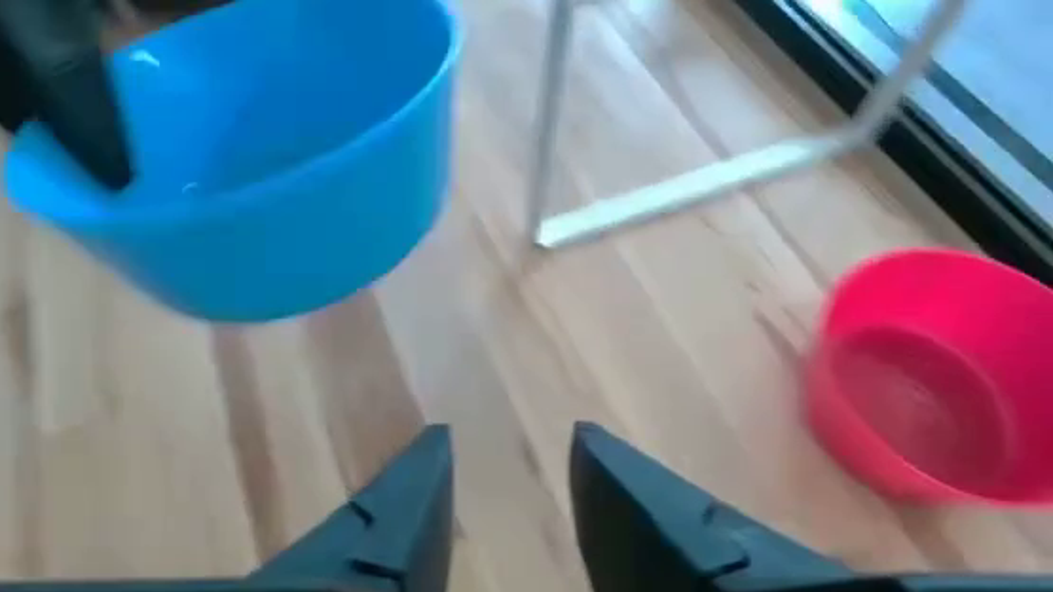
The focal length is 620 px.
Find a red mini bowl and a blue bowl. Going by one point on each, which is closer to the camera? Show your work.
Red mini bowl: at (930, 363), depth ≈ 29.8 cm
Blue bowl: at (285, 93), depth ≈ 20.0 cm
Depths: 20.0 < 29.8
Closer to the camera: blue bowl
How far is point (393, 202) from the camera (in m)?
0.139
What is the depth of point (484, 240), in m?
0.342
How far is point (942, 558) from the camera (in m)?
0.256
